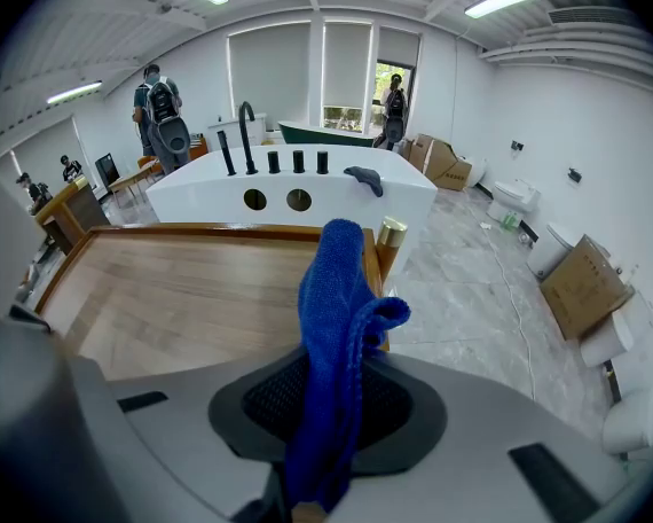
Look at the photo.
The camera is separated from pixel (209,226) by 19.7 centimetres.
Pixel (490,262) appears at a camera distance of 111.2 centimetres.
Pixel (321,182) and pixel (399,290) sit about 70.0 centimetres from each other.
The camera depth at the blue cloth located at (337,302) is 9.5 centimetres.
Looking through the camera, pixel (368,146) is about 187.4 centimetres away.
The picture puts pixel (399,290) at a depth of 93.0 centimetres.
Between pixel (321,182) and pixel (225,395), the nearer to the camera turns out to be pixel (225,395).
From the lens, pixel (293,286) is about 14.7 centimetres away.
